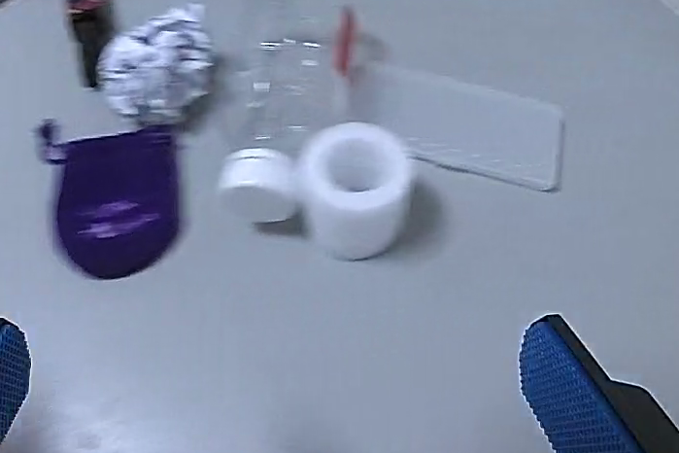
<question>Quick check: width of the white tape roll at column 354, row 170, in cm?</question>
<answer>4.3 cm</answer>
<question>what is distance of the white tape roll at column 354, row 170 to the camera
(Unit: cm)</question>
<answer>24.0 cm</answer>
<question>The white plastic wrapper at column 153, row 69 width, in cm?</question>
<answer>6.0 cm</answer>
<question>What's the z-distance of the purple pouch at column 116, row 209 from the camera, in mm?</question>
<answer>275 mm</answer>
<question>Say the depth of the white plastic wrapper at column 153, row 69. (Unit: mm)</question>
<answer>281 mm</answer>
